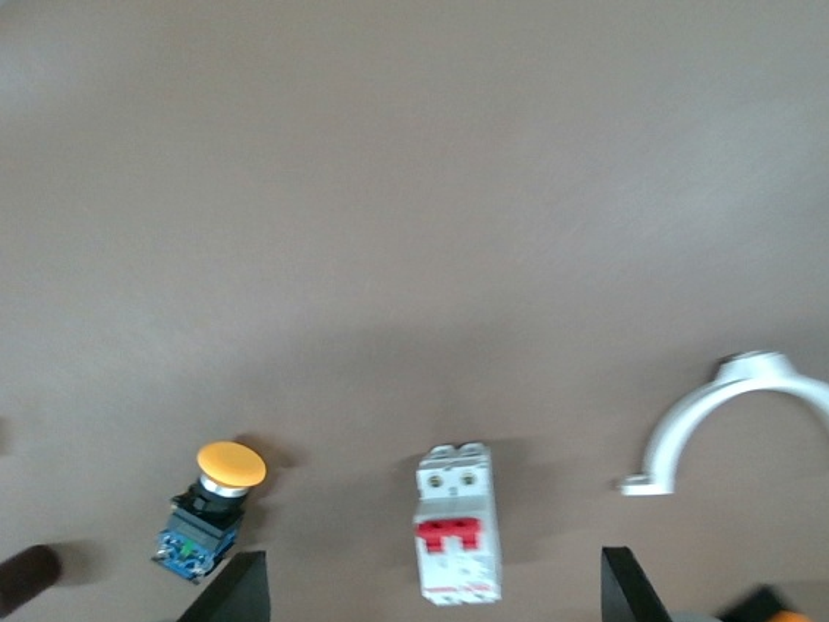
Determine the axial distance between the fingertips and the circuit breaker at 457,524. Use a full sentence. In the pointing direction, the distance still to close between the jaws and the circuit breaker at 457,524 is 11.1 cm.
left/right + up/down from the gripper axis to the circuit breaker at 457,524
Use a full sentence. The in-plane displacement from the gripper axis to the circuit breaker at 457,524 amounts to 0.5 cm right and 3.8 cm down.
